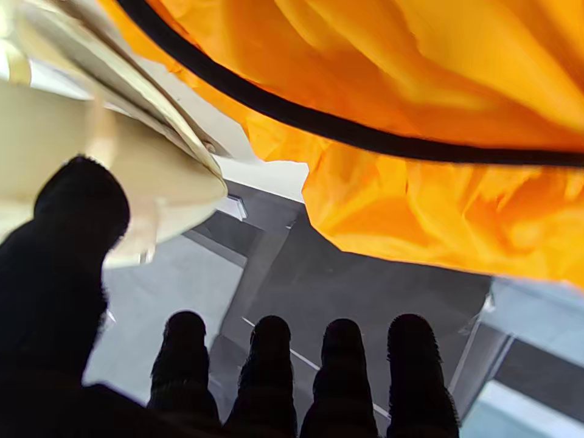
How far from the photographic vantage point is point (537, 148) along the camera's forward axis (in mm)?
128

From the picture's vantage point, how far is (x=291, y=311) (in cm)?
56.3

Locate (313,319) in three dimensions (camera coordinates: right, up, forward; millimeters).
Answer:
(34, -164, 540)

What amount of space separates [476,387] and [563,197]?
354 millimetres

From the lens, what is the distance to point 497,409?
384 mm

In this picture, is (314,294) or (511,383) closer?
(511,383)

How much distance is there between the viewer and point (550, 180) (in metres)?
0.141

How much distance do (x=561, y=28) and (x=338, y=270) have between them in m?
0.474

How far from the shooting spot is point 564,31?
9.7cm

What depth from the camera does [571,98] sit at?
0.109m

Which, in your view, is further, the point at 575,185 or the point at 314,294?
the point at 314,294

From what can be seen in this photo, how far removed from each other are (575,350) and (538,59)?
0.406m

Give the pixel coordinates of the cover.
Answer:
(508,91)

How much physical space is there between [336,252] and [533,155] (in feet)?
1.453

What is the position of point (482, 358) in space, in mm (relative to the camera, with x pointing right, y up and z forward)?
(231, -170, 410)

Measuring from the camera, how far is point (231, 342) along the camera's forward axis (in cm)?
59.4

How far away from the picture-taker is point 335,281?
546 millimetres
